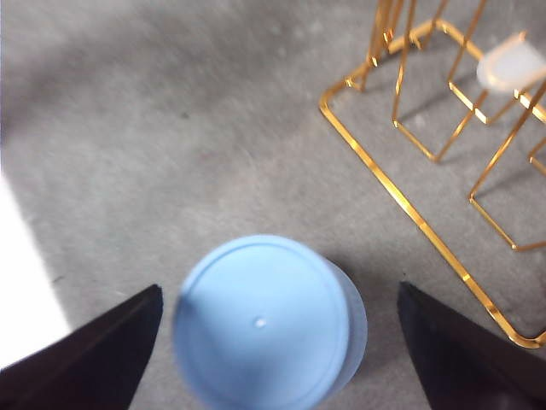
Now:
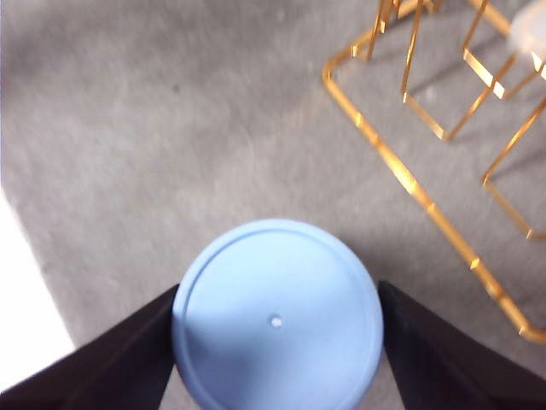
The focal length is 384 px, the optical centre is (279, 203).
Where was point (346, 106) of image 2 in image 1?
[342, 131]
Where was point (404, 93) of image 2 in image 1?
[395, 119]
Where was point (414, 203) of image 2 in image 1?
[406, 219]
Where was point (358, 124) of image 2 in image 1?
[353, 147]
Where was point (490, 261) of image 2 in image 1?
[477, 273]
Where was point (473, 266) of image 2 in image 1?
[465, 278]
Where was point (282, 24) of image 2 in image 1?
[283, 59]
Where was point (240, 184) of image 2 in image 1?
[243, 201]
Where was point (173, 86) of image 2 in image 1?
[182, 113]
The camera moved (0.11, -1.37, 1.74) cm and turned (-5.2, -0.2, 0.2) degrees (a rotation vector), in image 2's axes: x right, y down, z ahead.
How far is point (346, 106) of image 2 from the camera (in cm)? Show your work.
Same point in image 1: (342, 131)
Lens distortion: small
Corrected for the turn = (342, 131) rotated by (5.2, 0.2, -0.2) degrees = (344, 94)
Disparity in y = 94 − 106 = -12 px
Pixels from centre = 94 − 203 = -109 px
Depth = (focal length × move down − pixels from centre × move ahead) ÷ disparity = (384 × (-1.37) − (-109) × 1.74) ÷ (-12) = (-526.08 − (-189.66)) ÷ (-12) = -336.42 ÷ (-12) = 28.0 cm
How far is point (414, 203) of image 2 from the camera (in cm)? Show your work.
Same point in image 1: (406, 219)
Lens distortion: small
Corrected for the turn = (406, 219) rotated by (5.2, 0.2, -0.2) degrees = (408, 184)
Disparity in y = 184 − 203 = -19 px
Pixels from centre = 184 − 203 = -19 px
Depth = (focal length × move down − pixels from centre × move ahead) ÷ disparity = (384 × (-1.37) − (-19) × 1.74) ÷ (-19) = (-526.08 − (-33.06)) ÷ (-19) = -493.02 ÷ (-19) = 25.9 cm
